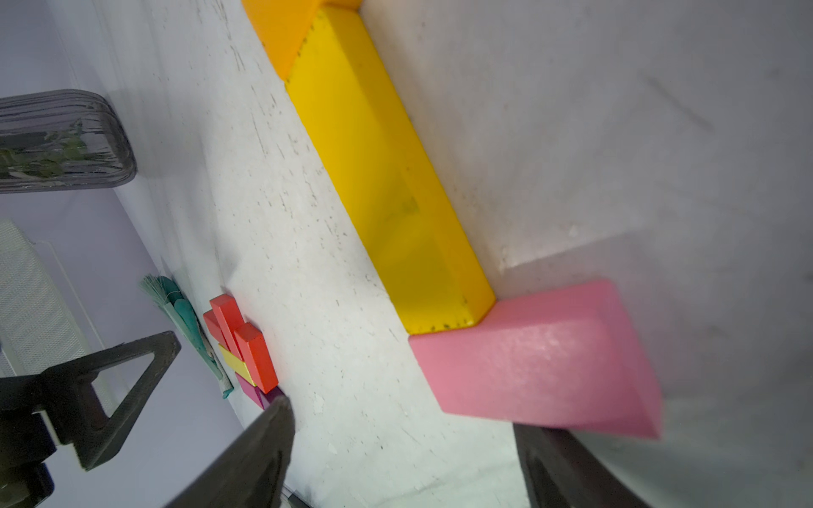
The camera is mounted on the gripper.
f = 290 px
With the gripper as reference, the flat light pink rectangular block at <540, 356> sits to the right.
